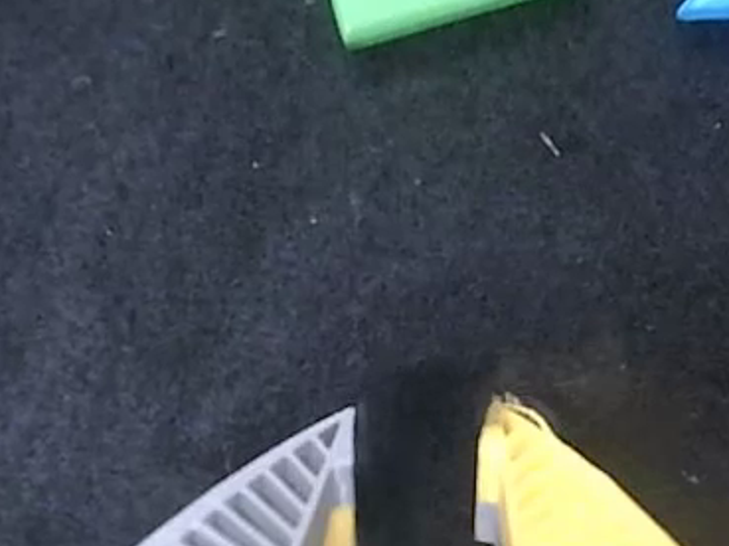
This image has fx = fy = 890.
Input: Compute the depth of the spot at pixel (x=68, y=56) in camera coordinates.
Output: The camera is 15 cm from the spot at pixel (x=68, y=56).
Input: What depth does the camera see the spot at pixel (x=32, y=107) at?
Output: 15 cm, roughly.
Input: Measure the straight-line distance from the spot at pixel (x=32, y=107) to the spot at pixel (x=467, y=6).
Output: 7 cm
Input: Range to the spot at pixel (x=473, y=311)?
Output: 14 cm.
